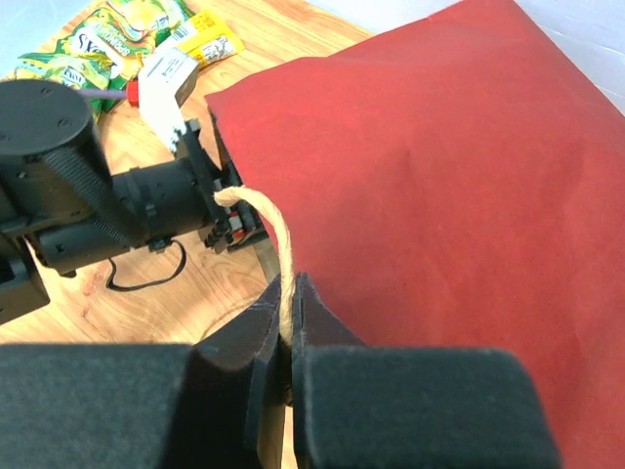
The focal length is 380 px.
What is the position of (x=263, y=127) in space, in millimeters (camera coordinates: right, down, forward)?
(-29, -66, 239)

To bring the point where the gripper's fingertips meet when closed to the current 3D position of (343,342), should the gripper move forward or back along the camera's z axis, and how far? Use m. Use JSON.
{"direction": "back", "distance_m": 0.067}

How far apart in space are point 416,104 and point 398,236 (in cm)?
9.6

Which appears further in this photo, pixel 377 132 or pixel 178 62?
pixel 178 62

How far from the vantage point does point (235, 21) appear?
489 mm

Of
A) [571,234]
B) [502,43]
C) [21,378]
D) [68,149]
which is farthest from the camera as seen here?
[502,43]

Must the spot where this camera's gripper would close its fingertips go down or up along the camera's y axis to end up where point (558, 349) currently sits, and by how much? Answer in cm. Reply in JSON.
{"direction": "down", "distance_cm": 4.7}

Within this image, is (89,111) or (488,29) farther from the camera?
(488,29)

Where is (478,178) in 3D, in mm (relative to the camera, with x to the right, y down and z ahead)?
(107, -34, 240)

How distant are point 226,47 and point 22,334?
1.253 ft

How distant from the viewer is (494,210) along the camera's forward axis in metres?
0.235

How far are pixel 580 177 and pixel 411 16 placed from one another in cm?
26.3

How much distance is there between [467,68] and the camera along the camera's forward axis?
0.885 feet

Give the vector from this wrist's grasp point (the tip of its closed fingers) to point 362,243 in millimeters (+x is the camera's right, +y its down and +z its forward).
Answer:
(36, -13, 65)

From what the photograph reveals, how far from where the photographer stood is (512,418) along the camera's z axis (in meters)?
0.030

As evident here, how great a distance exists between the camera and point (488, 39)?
291 mm

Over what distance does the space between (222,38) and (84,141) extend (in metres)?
0.322

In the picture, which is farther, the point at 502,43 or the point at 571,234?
the point at 502,43

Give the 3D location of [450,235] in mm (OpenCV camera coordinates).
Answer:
(84, 2, 227)

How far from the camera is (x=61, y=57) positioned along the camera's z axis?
0.453 meters

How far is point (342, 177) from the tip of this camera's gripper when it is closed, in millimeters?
97

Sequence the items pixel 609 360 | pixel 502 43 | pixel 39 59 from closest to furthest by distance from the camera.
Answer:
pixel 609 360 < pixel 502 43 < pixel 39 59

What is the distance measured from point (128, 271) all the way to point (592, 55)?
46.9 centimetres

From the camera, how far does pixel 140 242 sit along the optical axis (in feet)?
0.866

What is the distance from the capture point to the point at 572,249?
23.2 cm

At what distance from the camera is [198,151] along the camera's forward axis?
10.70 inches
